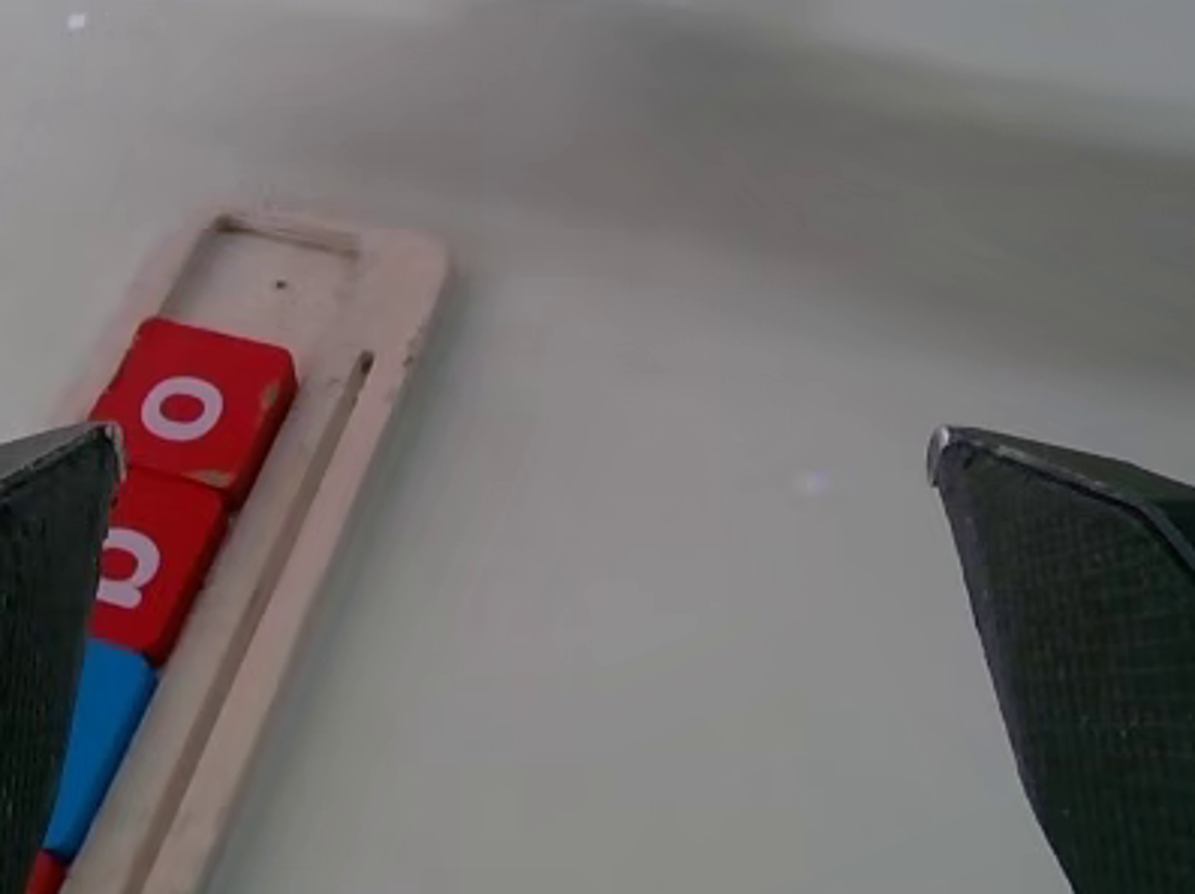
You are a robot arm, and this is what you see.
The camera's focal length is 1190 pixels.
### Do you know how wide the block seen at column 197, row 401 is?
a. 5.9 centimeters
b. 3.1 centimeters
b

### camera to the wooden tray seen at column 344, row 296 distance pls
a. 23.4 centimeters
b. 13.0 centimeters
a

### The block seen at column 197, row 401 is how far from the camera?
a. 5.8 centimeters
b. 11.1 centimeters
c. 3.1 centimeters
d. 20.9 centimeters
d

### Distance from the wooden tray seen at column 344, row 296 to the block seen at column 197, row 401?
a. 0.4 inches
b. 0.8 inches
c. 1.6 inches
c

